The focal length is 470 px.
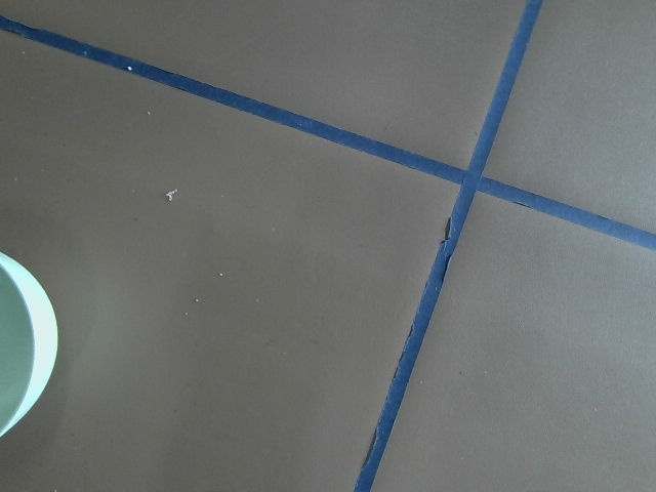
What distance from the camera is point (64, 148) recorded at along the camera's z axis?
0.34 meters

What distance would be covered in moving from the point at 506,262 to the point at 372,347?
0.11 m

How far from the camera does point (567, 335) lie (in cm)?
31.4

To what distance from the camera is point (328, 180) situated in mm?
327

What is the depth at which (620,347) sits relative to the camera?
31.2 cm

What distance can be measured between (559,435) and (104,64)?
404mm

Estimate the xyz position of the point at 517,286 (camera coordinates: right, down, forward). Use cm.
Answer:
(12.6, 2.8, 31.7)

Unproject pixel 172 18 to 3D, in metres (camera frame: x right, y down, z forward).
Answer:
(-0.112, -0.161, 0.338)

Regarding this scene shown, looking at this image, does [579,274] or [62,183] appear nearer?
[579,274]

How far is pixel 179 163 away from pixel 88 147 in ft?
0.22

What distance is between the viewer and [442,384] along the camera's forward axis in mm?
317

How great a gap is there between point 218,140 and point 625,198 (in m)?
0.28

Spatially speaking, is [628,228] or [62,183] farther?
[62,183]

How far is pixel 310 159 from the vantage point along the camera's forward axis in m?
0.33

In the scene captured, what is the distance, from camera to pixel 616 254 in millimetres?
314

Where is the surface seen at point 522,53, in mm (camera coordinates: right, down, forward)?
(132, -130, 323)

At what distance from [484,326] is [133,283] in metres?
0.24

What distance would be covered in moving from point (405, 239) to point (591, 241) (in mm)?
123

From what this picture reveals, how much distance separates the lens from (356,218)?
1.064 ft

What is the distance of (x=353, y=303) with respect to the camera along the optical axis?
1.057 feet
